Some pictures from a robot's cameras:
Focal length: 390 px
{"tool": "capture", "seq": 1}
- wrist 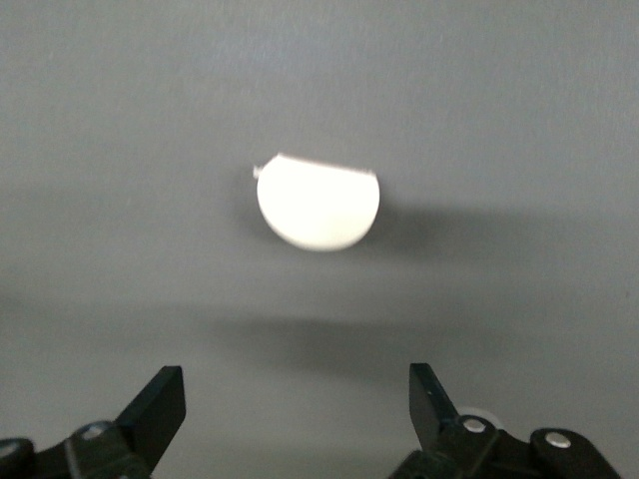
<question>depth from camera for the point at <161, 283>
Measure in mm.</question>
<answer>Approximately 244 mm.</answer>
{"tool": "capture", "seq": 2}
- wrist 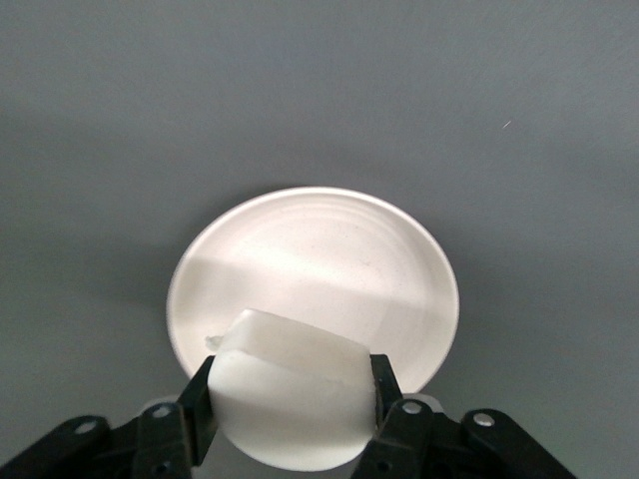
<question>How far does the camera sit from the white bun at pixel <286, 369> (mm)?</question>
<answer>124 mm from the camera.</answer>
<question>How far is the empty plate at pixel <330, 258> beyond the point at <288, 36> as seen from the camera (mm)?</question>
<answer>I'd say 49 mm.</answer>
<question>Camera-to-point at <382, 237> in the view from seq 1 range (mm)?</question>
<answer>231 mm.</answer>
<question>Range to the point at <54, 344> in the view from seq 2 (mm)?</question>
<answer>Estimated at 297 mm.</answer>
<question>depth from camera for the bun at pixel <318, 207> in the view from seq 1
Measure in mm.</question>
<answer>The depth is 199 mm.</answer>
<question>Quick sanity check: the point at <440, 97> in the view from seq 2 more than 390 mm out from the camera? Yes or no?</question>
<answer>No.</answer>
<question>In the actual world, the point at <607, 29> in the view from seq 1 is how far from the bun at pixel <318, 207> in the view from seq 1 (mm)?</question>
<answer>173 mm or so.</answer>
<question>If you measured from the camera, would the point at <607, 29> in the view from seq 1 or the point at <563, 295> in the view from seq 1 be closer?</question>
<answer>the point at <607, 29> in the view from seq 1</answer>
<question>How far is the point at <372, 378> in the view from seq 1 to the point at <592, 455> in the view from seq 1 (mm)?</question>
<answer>About 172 mm.</answer>
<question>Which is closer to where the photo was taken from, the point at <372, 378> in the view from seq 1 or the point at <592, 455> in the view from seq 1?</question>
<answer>The point at <592, 455> in the view from seq 1 is the nearer one.</answer>
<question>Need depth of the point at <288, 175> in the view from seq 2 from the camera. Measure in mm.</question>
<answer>It's about 254 mm away.</answer>
